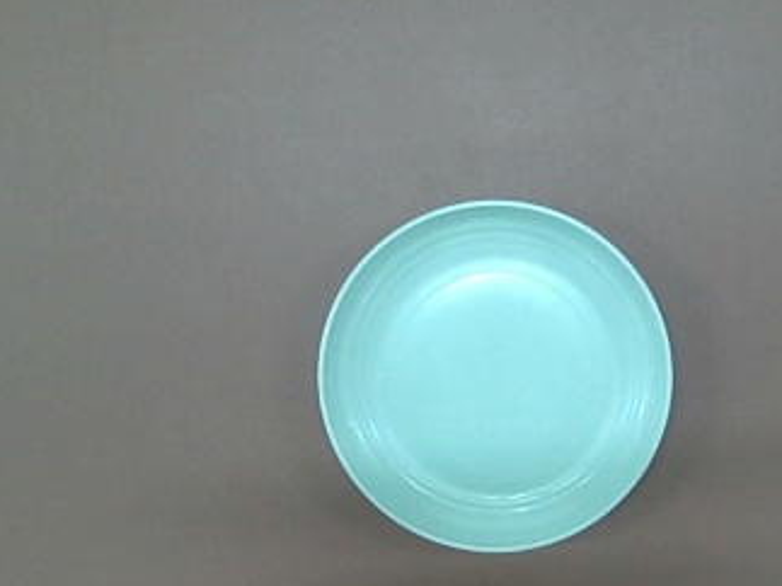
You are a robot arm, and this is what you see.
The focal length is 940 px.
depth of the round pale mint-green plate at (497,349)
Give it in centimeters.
53.9 centimeters.

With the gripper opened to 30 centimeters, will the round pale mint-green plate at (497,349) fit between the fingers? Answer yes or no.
Yes.

